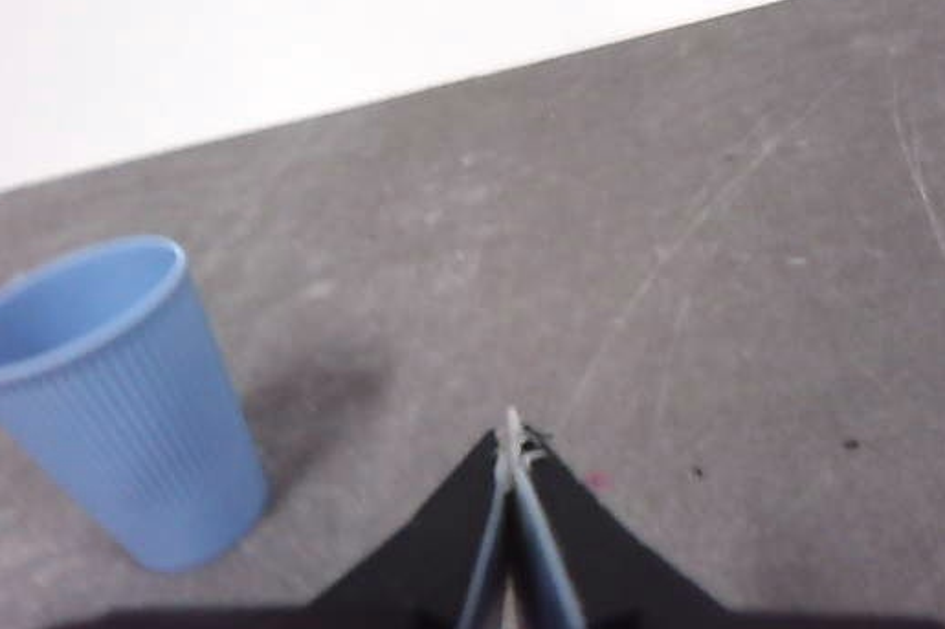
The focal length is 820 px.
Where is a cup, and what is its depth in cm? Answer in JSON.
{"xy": [118, 400], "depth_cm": 27.0}
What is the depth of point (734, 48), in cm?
63.7
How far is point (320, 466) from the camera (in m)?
0.349
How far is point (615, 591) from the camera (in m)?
0.083
